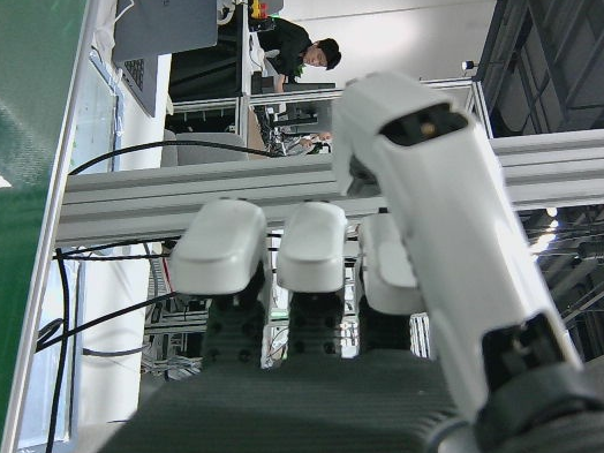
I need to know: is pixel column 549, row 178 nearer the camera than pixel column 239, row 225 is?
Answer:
no
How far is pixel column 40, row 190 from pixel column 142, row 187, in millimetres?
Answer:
170
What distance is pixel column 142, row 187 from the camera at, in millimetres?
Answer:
487
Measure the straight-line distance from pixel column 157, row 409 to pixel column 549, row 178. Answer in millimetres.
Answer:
437
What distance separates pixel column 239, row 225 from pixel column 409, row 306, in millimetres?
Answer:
57
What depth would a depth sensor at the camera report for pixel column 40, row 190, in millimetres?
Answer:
317
